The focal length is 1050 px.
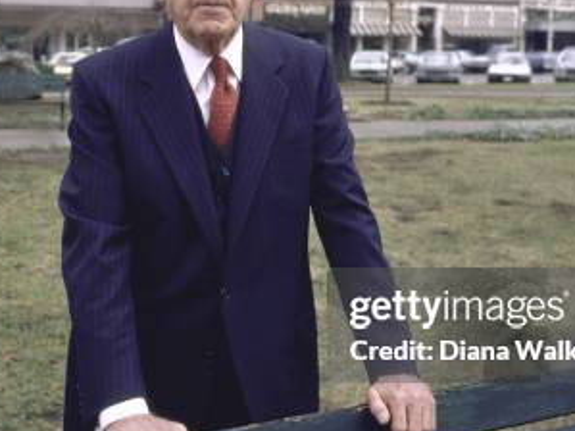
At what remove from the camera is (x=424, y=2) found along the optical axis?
61837 millimetres

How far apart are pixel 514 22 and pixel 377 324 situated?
65.5m

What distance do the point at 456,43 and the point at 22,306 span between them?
197 ft

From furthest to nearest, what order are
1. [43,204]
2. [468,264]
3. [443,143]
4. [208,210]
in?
[443,143] → [43,204] → [468,264] → [208,210]

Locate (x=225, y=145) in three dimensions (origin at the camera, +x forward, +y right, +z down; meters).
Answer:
(2.27, -0.13, -0.15)

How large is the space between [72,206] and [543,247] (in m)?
6.74

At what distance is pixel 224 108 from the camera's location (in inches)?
89.3

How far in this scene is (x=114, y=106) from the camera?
2.22 meters

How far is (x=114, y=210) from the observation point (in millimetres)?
2193

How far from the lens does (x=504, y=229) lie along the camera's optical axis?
917 centimetres

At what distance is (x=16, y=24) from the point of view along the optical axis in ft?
180

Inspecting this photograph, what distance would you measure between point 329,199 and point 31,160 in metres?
11.1

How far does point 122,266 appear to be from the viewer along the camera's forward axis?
7.10ft

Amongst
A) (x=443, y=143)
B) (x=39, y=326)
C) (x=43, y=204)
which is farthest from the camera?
(x=443, y=143)

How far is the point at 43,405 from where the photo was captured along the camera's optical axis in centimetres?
493

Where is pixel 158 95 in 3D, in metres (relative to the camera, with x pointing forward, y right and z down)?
(2.22, -0.27, -0.26)

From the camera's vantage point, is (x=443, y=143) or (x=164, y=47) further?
(x=443, y=143)

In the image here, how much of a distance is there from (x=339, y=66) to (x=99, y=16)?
1706 cm

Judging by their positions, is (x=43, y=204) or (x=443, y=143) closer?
(x=43, y=204)

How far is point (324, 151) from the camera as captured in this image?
7.82ft

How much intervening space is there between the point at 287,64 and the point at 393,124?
1720cm

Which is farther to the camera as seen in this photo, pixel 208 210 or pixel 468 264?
pixel 468 264

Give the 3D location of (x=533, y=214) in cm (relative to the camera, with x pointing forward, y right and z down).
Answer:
(992, 228, -1)
